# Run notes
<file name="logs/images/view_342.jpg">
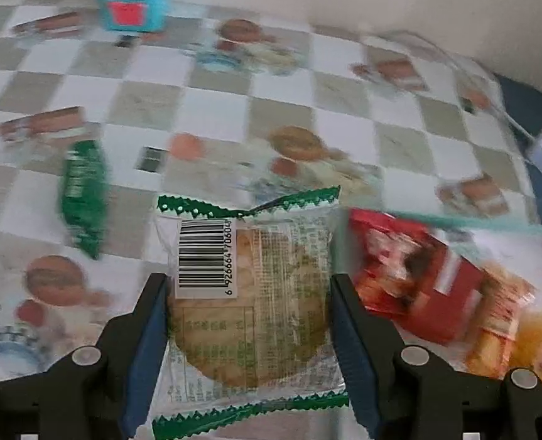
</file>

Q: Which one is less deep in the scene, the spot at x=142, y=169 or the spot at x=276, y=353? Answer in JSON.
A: {"result": "spot at x=276, y=353"}
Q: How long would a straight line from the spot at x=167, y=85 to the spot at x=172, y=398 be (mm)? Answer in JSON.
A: {"result_mm": 322}
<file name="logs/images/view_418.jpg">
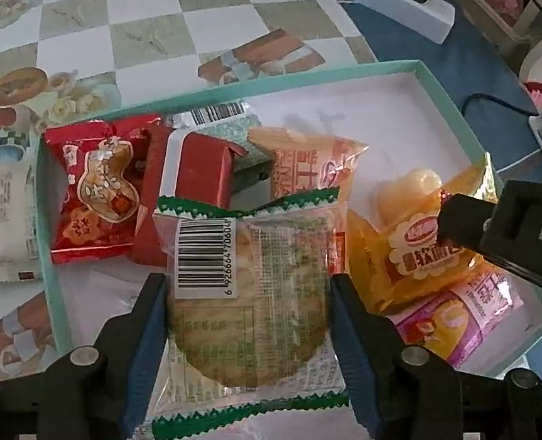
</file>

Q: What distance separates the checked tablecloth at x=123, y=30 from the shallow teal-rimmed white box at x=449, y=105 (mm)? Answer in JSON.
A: {"result_mm": 274}
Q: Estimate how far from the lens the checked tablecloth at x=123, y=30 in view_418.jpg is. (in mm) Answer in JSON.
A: {"result_mm": 279}
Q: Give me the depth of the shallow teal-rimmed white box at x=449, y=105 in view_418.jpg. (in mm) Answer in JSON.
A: {"result_mm": 269}
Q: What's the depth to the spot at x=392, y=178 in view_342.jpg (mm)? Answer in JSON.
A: {"result_mm": 359}
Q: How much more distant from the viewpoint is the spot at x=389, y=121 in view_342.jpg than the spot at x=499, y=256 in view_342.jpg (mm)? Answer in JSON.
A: {"result_mm": 53}
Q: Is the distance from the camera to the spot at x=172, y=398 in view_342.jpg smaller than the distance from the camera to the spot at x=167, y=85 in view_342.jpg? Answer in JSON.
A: {"result": true}
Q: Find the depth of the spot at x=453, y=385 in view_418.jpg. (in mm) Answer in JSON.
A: {"result_mm": 70}
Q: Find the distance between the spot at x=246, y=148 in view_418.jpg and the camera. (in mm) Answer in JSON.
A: {"result_mm": 218}
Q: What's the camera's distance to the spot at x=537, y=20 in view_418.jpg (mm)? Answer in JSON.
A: {"result_mm": 351}
